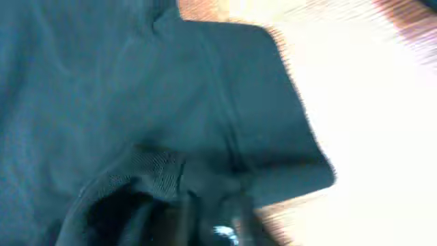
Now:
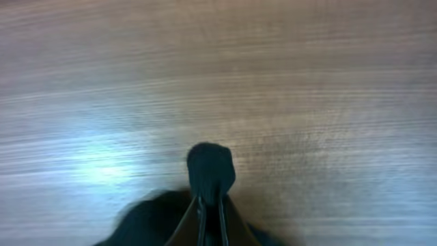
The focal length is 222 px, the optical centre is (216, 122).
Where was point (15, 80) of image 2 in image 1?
out of view
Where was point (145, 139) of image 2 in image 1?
out of view
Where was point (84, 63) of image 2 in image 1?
out of view
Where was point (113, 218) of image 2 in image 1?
out of view
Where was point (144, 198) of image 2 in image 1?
out of view
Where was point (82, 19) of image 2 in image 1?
out of view
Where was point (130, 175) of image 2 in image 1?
out of view
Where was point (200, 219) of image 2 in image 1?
on the gripper
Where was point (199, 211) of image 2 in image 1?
on the gripper
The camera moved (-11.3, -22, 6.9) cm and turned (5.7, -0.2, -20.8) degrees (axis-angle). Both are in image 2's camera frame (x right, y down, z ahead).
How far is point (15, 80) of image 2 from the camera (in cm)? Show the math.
In image 1: out of view, so can't triangulate
Estimated depth ≈ 20.0 cm
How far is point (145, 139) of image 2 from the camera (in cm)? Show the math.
In image 1: out of view, so can't triangulate
Estimated depth ≈ 17.4 cm
